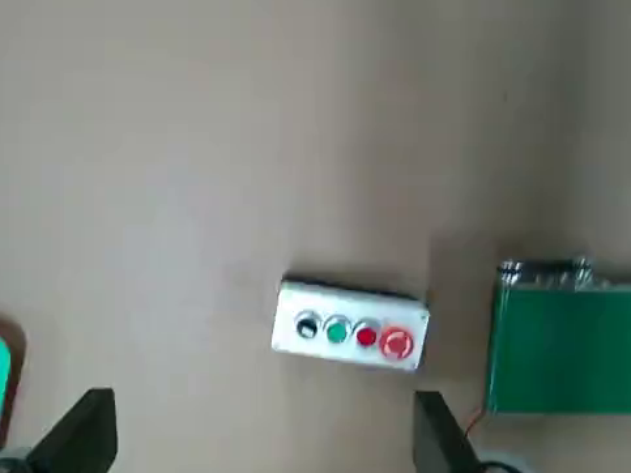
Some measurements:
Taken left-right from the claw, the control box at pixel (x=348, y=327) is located 2.4 inches right.
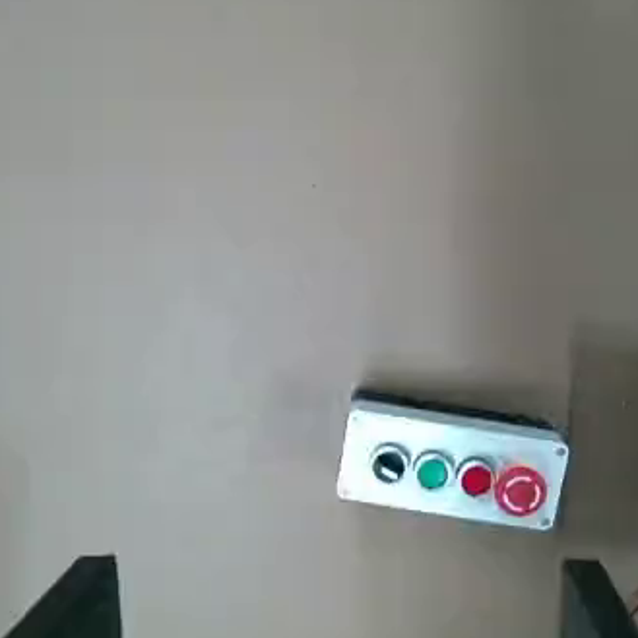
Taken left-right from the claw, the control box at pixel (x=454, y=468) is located 2.1 inches right.
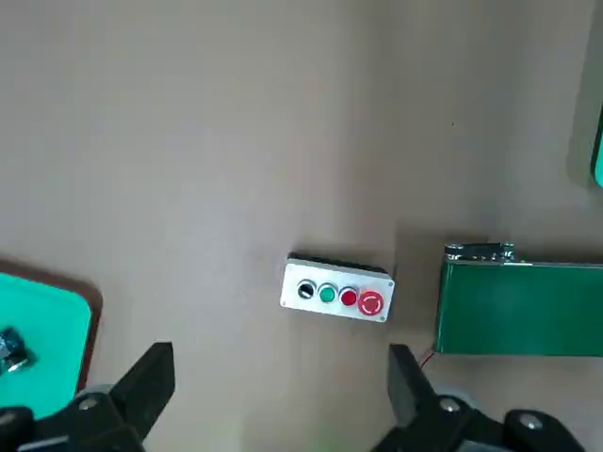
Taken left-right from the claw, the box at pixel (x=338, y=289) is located 2.2 inches right.
